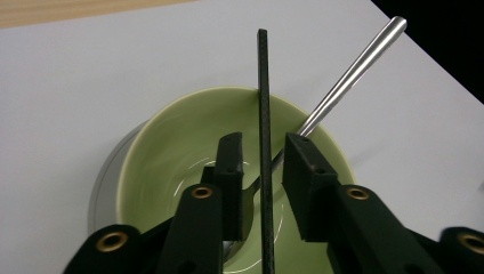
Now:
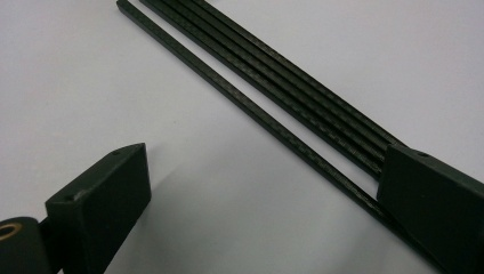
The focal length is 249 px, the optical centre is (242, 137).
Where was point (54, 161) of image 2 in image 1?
out of view
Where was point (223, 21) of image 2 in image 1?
out of view
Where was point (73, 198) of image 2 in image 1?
on the gripper
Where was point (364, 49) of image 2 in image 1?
out of view
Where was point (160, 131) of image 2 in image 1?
out of view
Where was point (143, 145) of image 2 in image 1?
on the gripper
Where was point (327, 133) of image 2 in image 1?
moved
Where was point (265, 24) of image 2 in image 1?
out of view
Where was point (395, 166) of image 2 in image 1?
on the gripper
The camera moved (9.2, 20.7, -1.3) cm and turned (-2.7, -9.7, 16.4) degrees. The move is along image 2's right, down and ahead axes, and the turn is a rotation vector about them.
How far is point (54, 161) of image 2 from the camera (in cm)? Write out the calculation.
Same point in image 1: out of view, so can't triangulate
Estimated depth ~ 10.5 cm
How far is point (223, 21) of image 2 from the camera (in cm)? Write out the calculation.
Same point in image 1: out of view, so can't triangulate
Estimated depth ~ 13.8 cm
